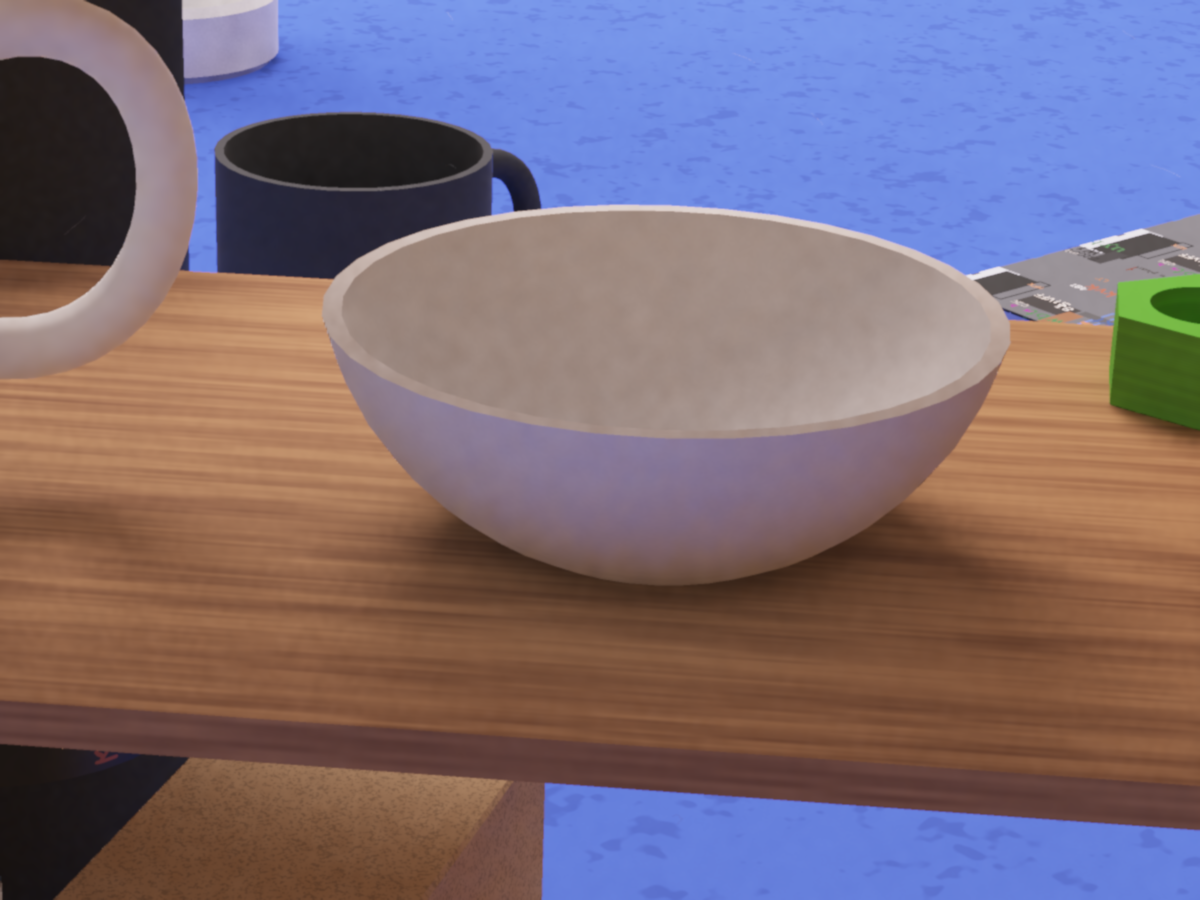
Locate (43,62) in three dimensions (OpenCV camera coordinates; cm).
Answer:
(-11.1, -7.7, 57.2)

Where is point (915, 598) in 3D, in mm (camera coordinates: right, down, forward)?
(48, 23, 436)

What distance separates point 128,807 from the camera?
0.65 metres

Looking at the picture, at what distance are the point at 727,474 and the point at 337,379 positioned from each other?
131 mm

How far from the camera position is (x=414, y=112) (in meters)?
1.28

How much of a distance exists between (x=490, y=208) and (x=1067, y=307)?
209mm

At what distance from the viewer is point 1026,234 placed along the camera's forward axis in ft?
3.75

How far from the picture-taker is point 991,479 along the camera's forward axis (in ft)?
1.58

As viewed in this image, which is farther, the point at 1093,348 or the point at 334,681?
the point at 1093,348

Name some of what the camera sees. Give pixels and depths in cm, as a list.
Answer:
- bowl [663,361]: 49.0 cm

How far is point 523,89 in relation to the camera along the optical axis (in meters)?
1.32

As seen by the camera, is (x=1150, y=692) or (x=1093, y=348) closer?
(x=1150, y=692)

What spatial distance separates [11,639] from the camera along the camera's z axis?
0.41 meters

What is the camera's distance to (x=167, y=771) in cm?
65.4

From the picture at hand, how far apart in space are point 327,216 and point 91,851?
29.0 cm

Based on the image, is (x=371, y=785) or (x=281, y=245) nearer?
(x=371, y=785)

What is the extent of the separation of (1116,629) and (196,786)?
0.633ft

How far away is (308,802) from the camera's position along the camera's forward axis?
0.54 meters
